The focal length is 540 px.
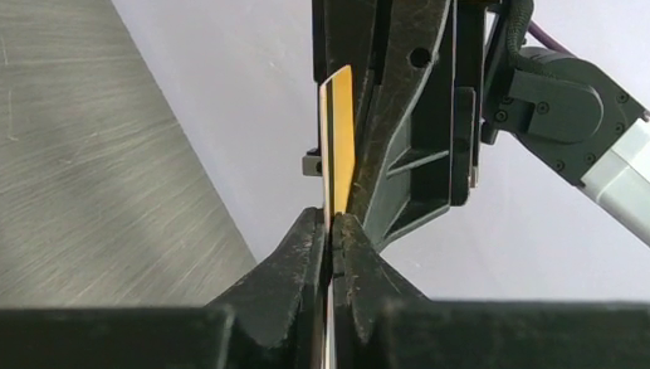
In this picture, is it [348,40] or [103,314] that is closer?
[103,314]

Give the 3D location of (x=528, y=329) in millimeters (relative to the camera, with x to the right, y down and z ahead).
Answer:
(13, 9, 34)

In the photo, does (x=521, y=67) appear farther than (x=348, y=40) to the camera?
Yes

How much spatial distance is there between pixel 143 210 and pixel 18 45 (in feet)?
0.557

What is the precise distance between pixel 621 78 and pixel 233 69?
44.7 cm

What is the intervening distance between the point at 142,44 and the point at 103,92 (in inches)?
6.34

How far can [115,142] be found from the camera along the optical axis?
19.73 inches

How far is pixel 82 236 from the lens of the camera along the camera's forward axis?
0.403 metres

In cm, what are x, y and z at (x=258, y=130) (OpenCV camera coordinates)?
(-8.2, -6.7, 67.1)

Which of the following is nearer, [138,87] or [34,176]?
[34,176]

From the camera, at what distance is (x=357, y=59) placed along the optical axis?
7.93 inches

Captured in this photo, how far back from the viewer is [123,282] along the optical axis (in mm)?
424

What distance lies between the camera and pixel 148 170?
538 mm

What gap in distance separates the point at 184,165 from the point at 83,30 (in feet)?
0.568

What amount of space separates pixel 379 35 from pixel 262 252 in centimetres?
53.3

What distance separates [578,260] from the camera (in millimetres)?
674

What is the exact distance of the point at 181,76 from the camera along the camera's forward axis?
664 millimetres

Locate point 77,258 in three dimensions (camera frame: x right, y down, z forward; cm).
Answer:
(-17.5, 5.2, 38.9)

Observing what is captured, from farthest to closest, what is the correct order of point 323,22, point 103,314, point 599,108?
1. point 599,108
2. point 323,22
3. point 103,314

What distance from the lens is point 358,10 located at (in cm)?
20.5

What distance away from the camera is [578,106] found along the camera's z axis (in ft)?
0.923

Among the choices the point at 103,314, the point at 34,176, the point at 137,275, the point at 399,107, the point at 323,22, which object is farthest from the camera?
the point at 137,275

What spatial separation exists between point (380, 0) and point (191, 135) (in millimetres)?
507
